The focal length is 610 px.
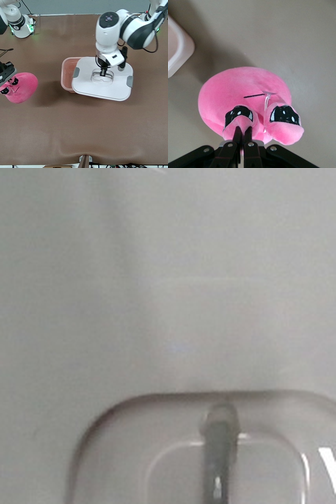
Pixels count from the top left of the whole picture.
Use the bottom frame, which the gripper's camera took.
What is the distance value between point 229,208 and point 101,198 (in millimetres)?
36

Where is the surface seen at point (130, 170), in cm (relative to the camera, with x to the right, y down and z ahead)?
(-0.9, -4.5, 17.8)

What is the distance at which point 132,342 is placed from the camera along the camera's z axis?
0.182 metres

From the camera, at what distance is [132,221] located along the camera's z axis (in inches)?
7.06

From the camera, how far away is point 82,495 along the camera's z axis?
0.617ft

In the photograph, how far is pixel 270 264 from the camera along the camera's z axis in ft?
0.580

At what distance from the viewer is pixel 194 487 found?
18.5 cm

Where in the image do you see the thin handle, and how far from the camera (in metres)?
[215,497], 0.163 metres

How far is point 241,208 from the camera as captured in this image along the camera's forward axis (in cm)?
17.6

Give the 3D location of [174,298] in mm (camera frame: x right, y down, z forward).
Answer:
(3, -10, 180)

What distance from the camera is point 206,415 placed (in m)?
0.184

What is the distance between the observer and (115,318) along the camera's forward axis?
18.2 centimetres

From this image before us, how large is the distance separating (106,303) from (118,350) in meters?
0.014

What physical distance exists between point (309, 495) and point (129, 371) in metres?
0.068

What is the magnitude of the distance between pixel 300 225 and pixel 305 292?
0.019m
